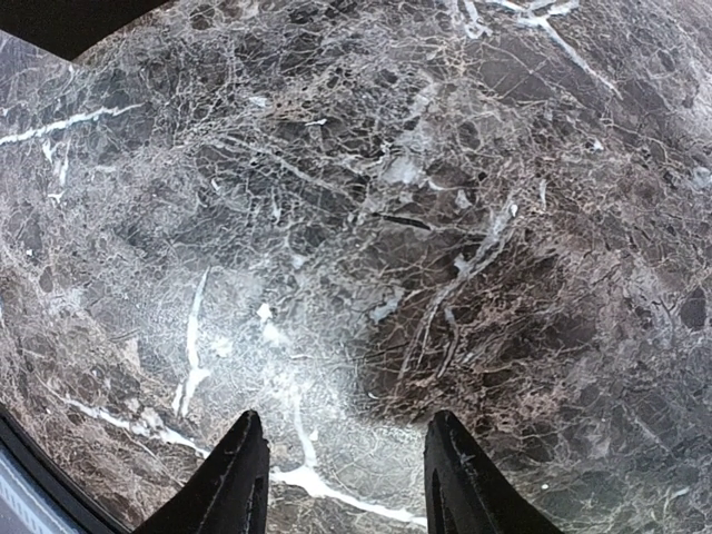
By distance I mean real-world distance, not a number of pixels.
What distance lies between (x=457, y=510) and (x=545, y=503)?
3.82 inches

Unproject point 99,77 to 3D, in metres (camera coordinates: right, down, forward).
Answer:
(-0.145, -0.111, 0.174)

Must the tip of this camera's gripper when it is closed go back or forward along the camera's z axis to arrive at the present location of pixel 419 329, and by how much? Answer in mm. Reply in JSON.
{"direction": "forward", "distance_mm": 42}

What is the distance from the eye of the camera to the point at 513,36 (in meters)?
0.125

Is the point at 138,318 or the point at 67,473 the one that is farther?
the point at 67,473

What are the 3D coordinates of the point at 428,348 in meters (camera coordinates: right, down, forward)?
(0.031, 0.030, 0.135)

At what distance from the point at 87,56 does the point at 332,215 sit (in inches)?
7.79

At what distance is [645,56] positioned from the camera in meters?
0.111

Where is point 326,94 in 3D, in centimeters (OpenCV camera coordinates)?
(-0.8, -6.9, 14.3)

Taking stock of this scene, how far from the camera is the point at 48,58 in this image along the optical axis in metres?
0.189

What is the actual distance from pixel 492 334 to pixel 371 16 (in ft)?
0.452

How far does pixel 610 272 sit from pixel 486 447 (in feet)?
0.269

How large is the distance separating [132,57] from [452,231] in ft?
0.626

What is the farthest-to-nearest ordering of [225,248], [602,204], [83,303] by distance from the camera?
[83,303] → [225,248] → [602,204]

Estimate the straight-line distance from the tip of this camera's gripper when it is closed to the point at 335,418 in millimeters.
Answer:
50

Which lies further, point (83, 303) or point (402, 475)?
point (83, 303)

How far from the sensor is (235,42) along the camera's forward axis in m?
0.153

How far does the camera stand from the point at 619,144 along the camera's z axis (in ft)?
0.384

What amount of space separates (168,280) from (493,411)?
5.79 inches

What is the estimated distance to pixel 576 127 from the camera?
12.1 cm

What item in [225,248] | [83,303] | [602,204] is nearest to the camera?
[602,204]

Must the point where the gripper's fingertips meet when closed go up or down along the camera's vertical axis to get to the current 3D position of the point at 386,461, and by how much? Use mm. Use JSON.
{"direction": "down", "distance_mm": 26}

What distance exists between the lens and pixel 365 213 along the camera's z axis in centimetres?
14.0

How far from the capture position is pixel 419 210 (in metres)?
0.135

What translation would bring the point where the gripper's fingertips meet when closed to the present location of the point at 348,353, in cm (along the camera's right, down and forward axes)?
(0.1, -1.9, 4.8)

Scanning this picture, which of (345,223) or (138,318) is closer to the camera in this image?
(345,223)

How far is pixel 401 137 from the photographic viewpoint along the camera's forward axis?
137 millimetres
